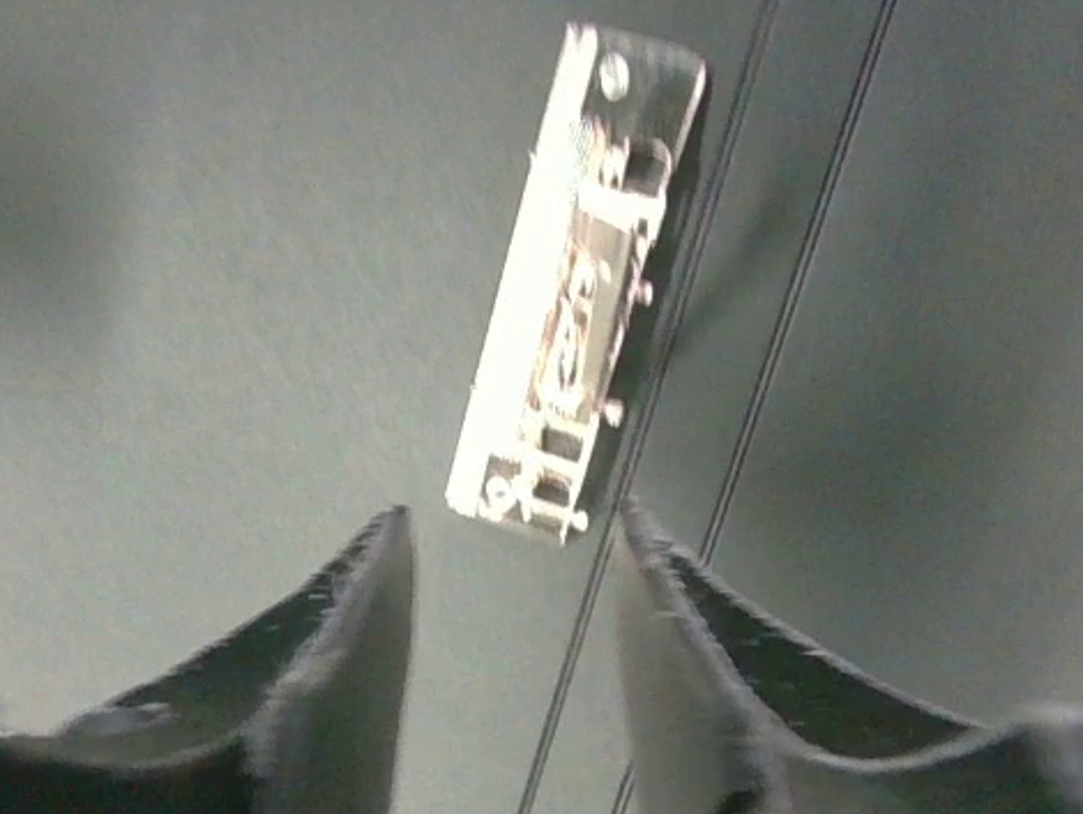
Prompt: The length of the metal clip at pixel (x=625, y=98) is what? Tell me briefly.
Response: Approximately 0.101 metres.

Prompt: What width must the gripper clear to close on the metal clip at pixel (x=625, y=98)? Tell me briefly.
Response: Something like 0.031 metres.

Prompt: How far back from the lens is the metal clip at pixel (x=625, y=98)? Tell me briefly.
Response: Somewhere near 0.192 metres.

